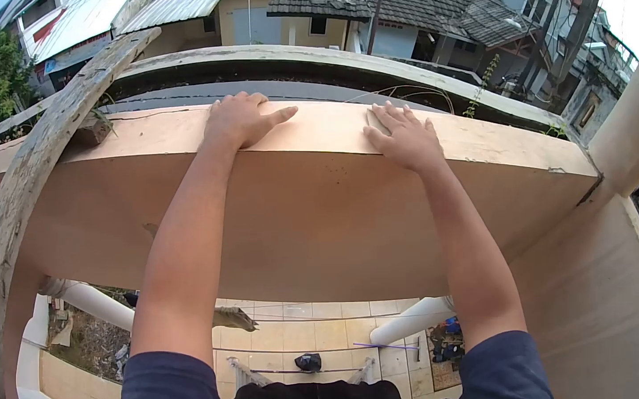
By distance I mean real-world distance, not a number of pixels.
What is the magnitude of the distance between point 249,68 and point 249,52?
0.373 ft

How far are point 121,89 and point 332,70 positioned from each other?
106.3 cm

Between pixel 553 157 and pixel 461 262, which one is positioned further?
pixel 553 157

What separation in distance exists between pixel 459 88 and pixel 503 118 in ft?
0.870

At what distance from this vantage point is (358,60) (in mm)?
1115

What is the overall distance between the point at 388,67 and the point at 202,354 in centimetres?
122.4

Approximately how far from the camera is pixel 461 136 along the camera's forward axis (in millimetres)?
479

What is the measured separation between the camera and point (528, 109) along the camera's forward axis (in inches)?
45.06

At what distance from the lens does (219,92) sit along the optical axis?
112.0 centimetres

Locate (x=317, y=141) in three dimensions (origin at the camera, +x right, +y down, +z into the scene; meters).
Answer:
(-0.003, -0.091, 0.426)

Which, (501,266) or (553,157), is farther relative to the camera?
(553,157)

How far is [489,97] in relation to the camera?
1088 millimetres

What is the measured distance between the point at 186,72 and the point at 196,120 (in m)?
0.872

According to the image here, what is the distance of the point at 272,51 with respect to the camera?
1.146 metres

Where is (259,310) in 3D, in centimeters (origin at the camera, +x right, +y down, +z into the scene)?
(-84.8, 153.8, 349.9)

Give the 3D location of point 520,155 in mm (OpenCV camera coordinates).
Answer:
(433, -96, 463)

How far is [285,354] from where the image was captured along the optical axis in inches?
113.52

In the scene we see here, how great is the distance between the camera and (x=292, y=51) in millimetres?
1152

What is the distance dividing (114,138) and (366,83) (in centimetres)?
99.2

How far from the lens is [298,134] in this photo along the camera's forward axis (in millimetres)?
436
